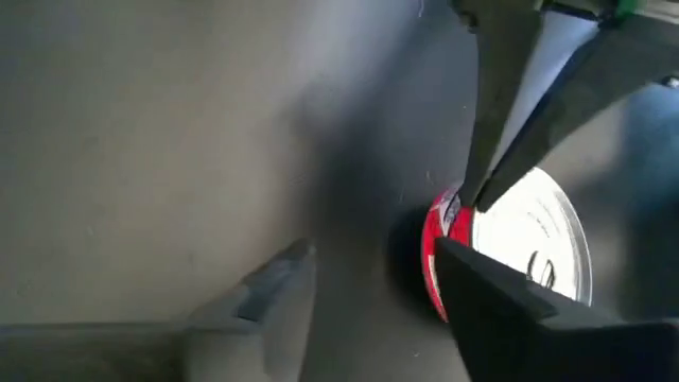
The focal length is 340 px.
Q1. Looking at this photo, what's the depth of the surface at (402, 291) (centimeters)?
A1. 17.3 cm

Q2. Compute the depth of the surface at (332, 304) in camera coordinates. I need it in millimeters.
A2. 160 mm

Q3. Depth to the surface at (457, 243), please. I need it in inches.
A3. 3.8 in

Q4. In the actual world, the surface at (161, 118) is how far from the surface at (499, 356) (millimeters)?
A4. 165 mm

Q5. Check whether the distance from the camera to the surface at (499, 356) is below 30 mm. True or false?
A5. False

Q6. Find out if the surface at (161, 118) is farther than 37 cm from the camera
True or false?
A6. False

